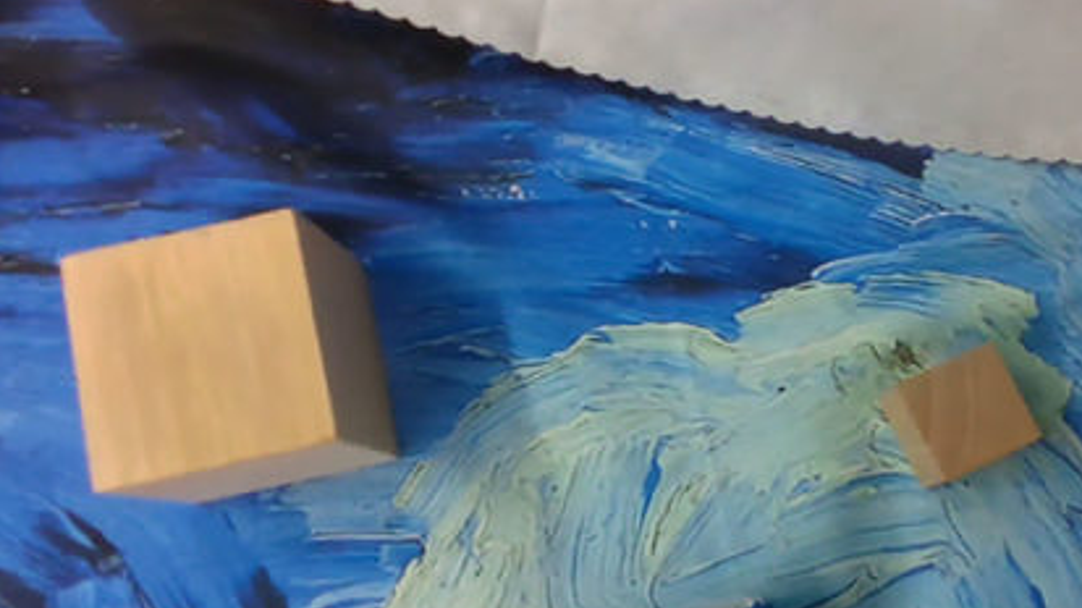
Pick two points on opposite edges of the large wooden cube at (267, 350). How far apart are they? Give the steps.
Physical size ≈ 7.5 cm
Edge pixels: (78, 390), (373, 328)
Size in pixels = √((373 − 78)² + (390 − 328)²) = 301 px
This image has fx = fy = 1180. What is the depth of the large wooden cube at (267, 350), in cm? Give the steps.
Distance from the camera = focal length × physical size / size in pixels = 1180 × 7.5 / 301 = 29.4 cm
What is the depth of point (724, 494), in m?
0.335
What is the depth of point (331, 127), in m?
0.350
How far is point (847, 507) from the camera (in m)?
0.334
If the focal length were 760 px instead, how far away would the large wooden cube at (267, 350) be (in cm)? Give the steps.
Distance from the camera = focal length × physical size / size in pixels = 760 × 7.5 / 301 = 18.9 cm
